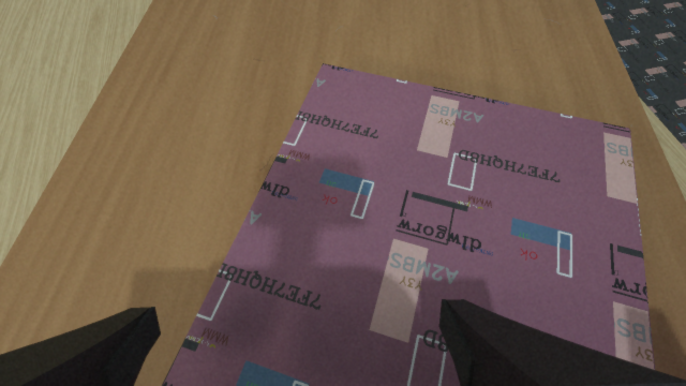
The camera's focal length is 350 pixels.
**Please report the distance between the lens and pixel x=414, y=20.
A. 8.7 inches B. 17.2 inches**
A

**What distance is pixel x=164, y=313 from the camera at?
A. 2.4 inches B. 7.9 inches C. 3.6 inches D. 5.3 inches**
D

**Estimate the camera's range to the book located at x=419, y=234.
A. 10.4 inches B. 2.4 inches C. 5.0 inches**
C

